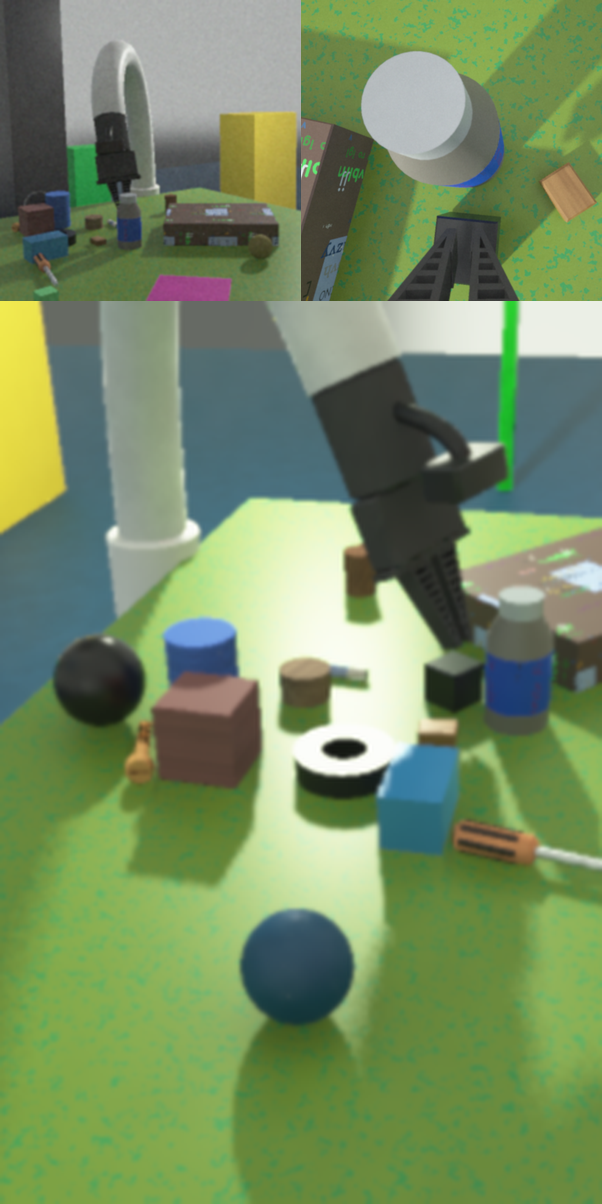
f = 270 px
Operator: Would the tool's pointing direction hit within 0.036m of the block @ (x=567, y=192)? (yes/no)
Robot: No.
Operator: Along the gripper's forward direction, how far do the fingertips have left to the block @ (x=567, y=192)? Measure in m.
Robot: 0.037
